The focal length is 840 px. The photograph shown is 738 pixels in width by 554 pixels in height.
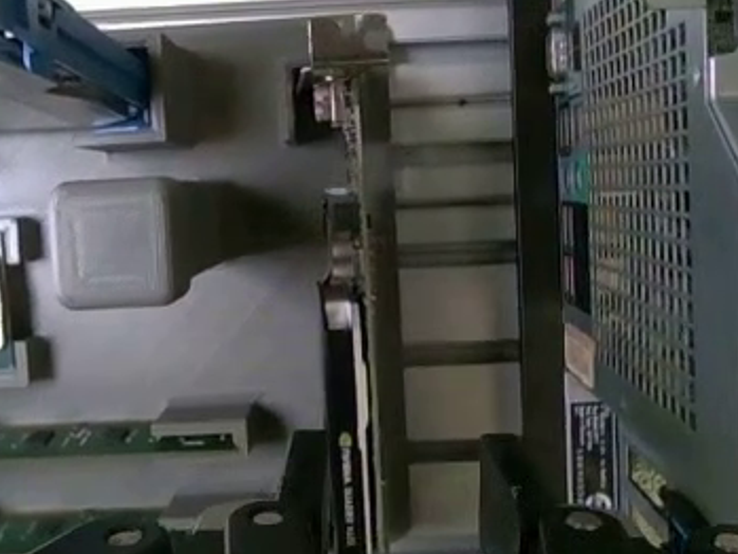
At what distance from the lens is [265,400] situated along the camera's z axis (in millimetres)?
329

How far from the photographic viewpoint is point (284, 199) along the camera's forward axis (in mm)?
323

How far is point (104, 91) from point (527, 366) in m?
0.182

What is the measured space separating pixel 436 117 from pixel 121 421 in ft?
0.568

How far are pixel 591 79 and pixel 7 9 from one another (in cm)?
17.3

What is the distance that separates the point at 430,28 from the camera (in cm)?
32.3

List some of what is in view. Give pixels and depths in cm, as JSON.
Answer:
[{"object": "holder", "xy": [220, 352], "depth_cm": 32.7}, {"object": "gpu", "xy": [356, 352], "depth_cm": 25.2}]

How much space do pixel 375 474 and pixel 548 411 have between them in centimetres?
9.2

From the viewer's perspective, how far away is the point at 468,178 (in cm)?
32.9

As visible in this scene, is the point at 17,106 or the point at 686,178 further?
the point at 17,106

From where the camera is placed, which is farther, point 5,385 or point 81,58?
point 5,385

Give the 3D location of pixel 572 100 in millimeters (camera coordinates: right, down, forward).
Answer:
(70, -61, 287)

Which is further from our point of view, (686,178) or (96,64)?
(96,64)

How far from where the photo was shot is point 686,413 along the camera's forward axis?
198 millimetres

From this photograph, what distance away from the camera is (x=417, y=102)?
1.069ft

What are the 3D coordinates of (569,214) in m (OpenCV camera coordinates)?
(0.071, -0.022, 0.298)

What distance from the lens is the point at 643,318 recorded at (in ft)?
0.733

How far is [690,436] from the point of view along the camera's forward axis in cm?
19.4
